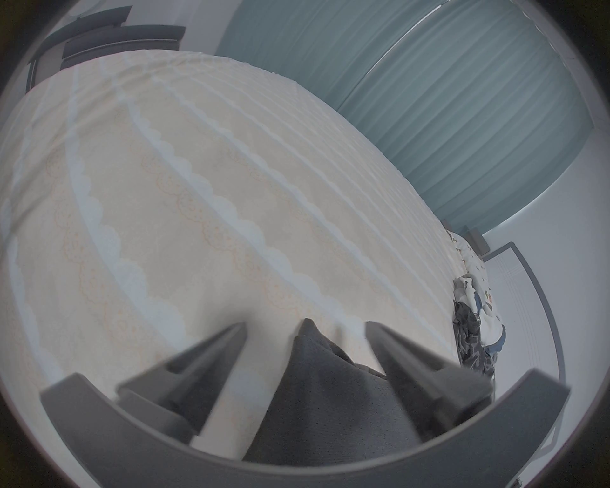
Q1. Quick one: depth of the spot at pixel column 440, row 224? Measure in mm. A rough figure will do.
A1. 878

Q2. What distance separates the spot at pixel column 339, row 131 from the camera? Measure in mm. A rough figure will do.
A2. 487

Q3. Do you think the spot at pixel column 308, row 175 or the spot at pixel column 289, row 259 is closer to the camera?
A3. spot at pixel column 289, row 259

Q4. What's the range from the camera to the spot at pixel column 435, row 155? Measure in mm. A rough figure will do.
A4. 977

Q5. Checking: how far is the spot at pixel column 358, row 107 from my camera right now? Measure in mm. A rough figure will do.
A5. 1031

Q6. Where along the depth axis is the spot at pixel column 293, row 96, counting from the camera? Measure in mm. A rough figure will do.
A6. 465

